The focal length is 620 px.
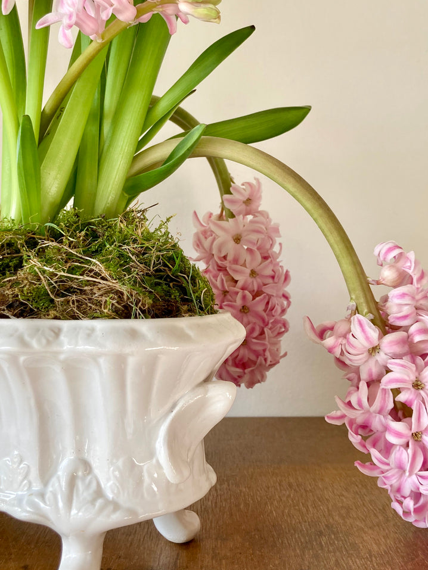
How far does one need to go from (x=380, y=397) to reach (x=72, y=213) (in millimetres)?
284

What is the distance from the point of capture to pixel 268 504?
25.6 inches

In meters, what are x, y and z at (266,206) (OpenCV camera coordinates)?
(0.09, -0.13, 1.01)

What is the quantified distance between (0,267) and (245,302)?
285 mm

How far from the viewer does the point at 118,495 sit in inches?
17.5

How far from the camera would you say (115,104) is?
1.78 ft

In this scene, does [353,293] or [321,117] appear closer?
[353,293]

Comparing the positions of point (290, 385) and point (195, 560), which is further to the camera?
point (290, 385)

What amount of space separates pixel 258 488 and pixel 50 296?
1.22ft

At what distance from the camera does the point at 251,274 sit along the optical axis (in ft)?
2.19

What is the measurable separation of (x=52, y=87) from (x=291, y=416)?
2.12 feet

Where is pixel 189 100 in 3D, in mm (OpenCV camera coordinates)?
(-40, -296, 986)

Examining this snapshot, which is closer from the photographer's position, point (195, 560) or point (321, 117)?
point (195, 560)

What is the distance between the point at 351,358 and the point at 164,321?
166 millimetres

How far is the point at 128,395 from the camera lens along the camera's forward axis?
436 millimetres

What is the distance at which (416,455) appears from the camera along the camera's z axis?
1.61ft

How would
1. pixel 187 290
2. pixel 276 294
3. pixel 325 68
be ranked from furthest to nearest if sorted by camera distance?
pixel 325 68
pixel 276 294
pixel 187 290

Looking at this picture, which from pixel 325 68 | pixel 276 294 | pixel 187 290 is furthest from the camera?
pixel 325 68

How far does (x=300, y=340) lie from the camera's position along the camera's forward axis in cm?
102

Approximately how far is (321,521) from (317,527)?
0.05 feet

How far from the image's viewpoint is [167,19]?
0.45 m

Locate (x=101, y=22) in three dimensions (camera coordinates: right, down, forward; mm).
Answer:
(-81, -189, 437)

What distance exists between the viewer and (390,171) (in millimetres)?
1013
